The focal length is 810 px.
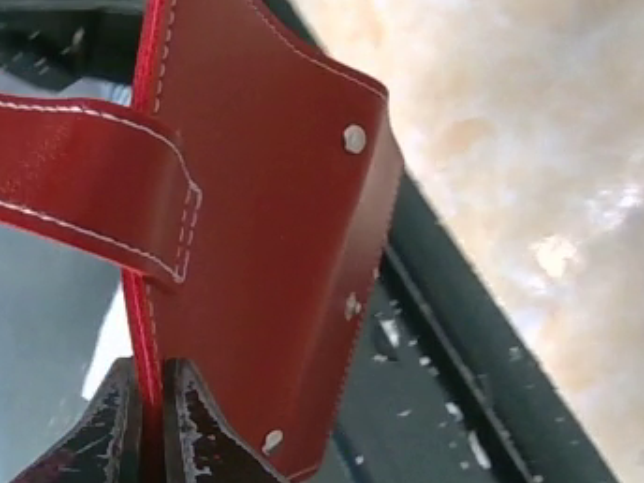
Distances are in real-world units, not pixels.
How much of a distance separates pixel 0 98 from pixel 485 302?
0.815ft

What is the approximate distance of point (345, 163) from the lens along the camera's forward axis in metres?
0.183

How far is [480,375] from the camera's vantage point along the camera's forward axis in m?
0.339

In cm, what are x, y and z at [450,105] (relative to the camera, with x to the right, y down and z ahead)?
(5.0, -5.5, 34.4)

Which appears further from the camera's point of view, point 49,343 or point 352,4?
point 49,343

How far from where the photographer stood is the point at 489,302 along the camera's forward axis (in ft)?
1.079

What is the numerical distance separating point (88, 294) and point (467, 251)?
33.3cm

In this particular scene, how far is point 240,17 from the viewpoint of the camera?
0.148m

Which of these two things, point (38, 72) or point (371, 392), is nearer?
point (371, 392)

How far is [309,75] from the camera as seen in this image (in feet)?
0.568

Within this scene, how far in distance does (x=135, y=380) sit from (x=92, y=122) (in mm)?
40

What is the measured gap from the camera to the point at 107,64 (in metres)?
0.464

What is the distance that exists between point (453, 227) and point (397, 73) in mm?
78

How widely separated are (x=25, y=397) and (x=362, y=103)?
1.821ft

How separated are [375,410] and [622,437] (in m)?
0.108

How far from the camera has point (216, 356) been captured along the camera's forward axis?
0.147 meters

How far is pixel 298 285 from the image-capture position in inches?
6.61

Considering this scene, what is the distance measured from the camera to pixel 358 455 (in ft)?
1.180

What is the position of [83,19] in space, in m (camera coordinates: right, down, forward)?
(-0.134, -0.125, 0.441)

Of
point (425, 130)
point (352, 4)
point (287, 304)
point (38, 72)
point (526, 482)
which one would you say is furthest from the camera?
point (38, 72)

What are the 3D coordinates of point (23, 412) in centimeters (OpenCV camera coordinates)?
(-25.1, 14.4, 64.8)

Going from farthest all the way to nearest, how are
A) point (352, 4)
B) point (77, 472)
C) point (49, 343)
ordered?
point (49, 343) > point (352, 4) > point (77, 472)

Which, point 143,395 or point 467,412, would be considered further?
point 467,412
